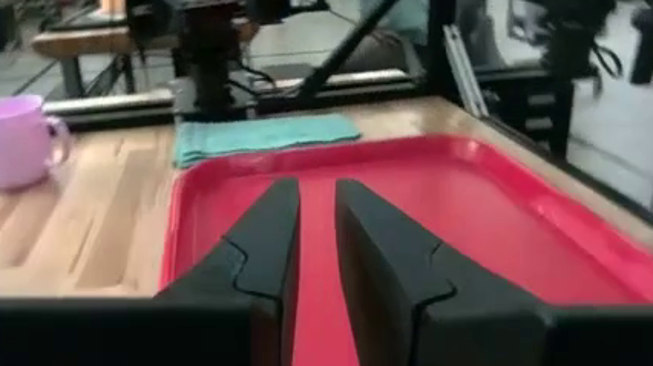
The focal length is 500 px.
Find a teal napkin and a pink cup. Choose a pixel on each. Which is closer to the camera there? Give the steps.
Teal napkin: pixel (207, 141), depth ≈ 66.1 cm
Pink cup: pixel (6, 127), depth ≈ 54.9 cm
Compare the depths: 54.9 < 66.1
Closer to the camera: pink cup
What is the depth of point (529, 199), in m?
0.477
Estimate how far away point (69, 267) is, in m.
0.417
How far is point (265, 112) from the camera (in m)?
0.780
